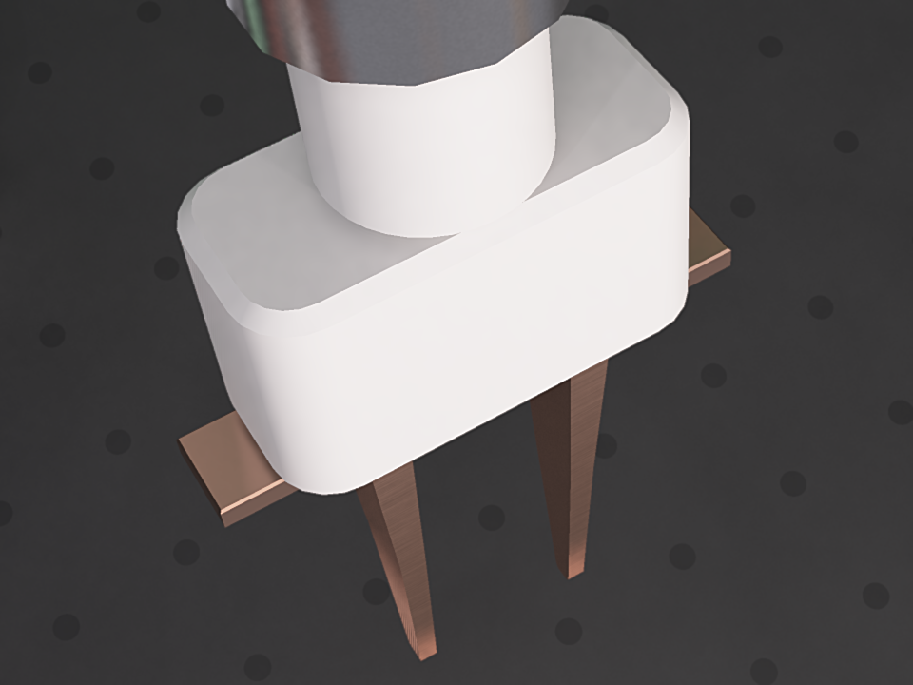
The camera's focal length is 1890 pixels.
The spot at pixel [397, 198] lies at roughly 0.333 m from the camera.
The distance between the camera and the spot at pixel [724, 37] comes out to 0.732 m.
The camera depth at the spot at pixel [479, 433] is 0.679 m.
